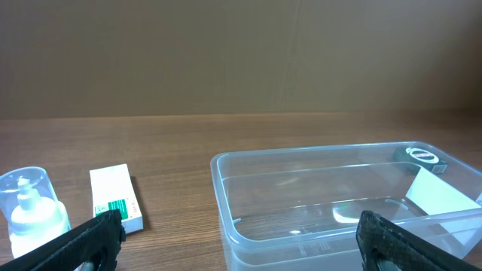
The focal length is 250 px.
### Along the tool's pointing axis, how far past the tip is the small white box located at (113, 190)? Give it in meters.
About 0.18 m

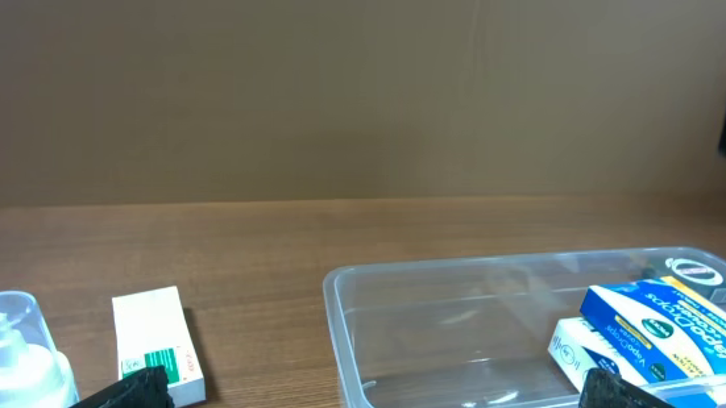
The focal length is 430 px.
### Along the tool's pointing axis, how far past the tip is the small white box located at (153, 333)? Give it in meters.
About 0.18 m

